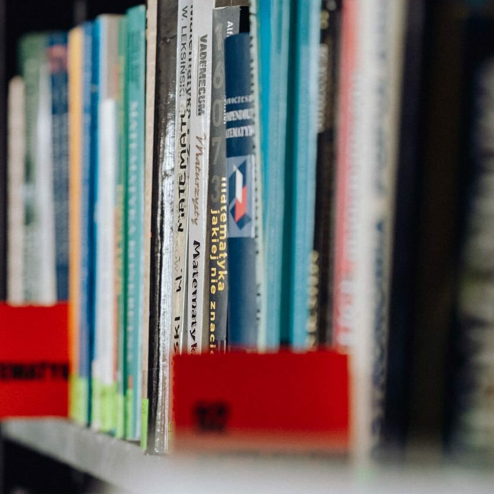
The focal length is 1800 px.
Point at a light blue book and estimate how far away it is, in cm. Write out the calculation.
Location: (134, 221)
Endpoints: (130, 437), (137, 6)
Size in the image = √((137 - 130)² + (437 - 6)²) = 431 px
True size ≈ 23.4 cm
Depth = focal length · true size / size in the image = 1800 · 23.4 / 431 = 97.7 cm
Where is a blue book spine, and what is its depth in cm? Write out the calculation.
Location: (86, 220)
Endpoints: (86, 422), (90, 21)
Size in the image = √((90 - 86)² + (422 - 21)²) = 401 px
True size ≈ 23.0 cm
Depth = focal length · true size / size in the image = 1800 · 23.0 / 401 = 103.2 cm
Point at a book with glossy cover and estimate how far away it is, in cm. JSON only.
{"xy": [166, 192], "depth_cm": 92.3}
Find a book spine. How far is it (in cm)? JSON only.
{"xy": [148, 214], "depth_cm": 94.3}
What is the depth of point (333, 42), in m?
0.865
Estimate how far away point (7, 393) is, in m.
1.057
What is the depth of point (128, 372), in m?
0.986
